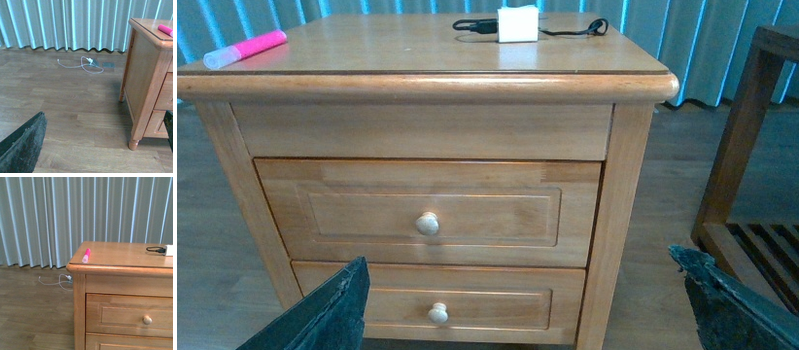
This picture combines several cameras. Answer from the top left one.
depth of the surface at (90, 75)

1.280 m.

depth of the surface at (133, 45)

0.693 m.

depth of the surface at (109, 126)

0.790 m.

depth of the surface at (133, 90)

0.673 m.

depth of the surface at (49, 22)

1.590 m.

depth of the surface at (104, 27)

1.639 m.

